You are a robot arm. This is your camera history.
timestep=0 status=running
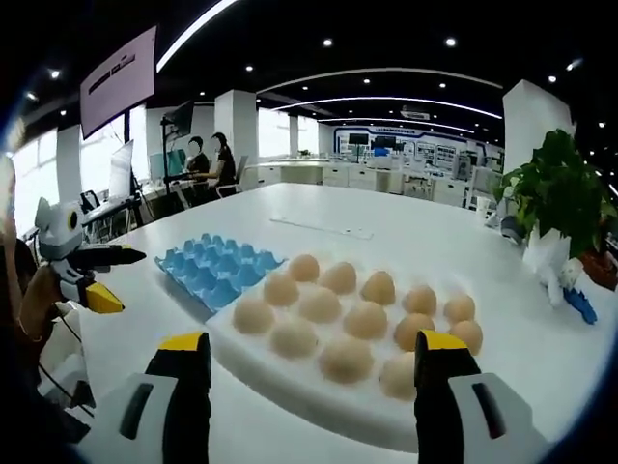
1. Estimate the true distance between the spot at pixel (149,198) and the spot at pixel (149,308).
approximately 209.3 cm
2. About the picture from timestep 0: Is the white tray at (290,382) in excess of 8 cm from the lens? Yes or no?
yes
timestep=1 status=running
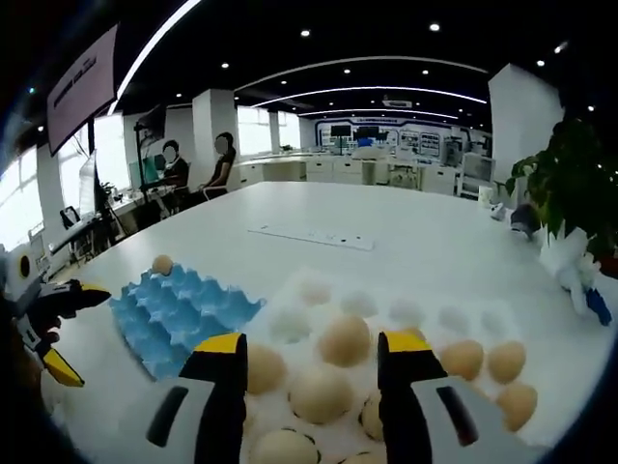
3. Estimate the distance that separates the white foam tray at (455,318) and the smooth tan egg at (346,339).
approximately 12.5 cm
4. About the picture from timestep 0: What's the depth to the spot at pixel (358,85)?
approximately 377.7 cm
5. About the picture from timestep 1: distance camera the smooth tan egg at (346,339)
approximately 14.1 cm
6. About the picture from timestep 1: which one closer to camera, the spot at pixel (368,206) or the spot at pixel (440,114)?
the spot at pixel (368,206)
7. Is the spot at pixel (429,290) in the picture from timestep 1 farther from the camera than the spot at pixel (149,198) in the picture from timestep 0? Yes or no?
no
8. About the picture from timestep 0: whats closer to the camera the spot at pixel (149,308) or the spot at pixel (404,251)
the spot at pixel (149,308)
